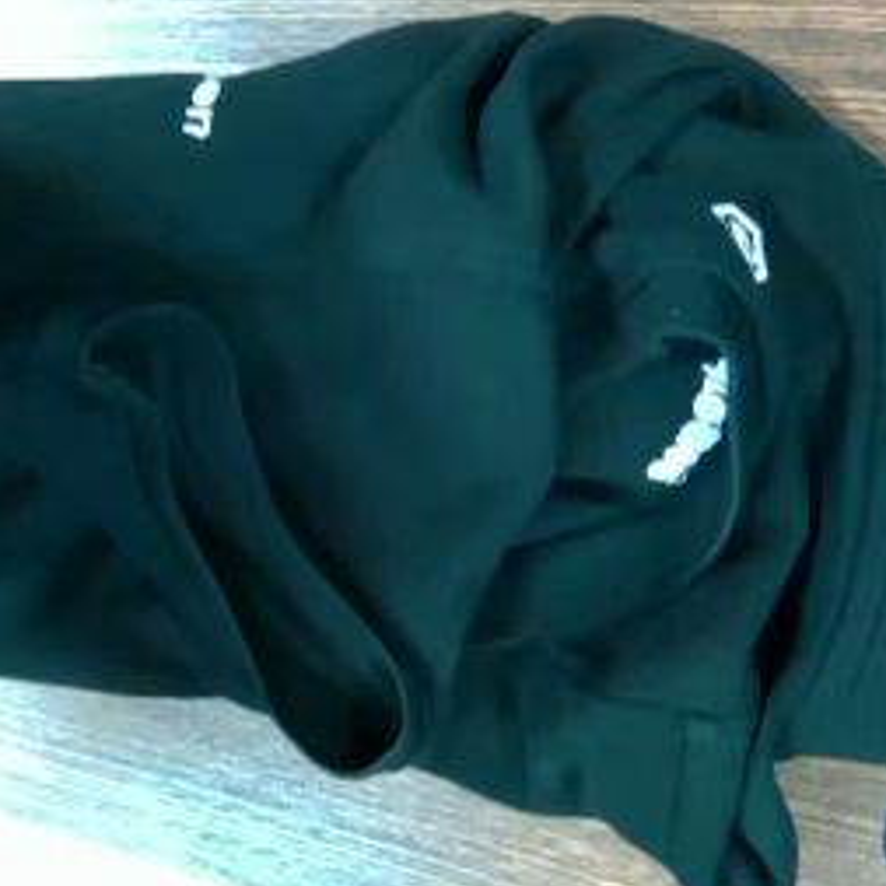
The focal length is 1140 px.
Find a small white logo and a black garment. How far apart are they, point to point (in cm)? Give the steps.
Small white logo: at (737, 218), depth: about 23.5 cm
Black garment: at (418, 390), depth: about 26.5 cm
Offset in the image plane: about 7.4 cm
Depth offset = 26.5 - 23.5 = 3.0 cm
Total distance = sqrt(offset in the image plane^2 + depth offset^2) = sqrt(7.4^2 + 3.0^2) = 8.0 cm
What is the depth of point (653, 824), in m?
0.250
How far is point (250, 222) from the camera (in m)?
0.295
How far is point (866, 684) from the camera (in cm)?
23.3
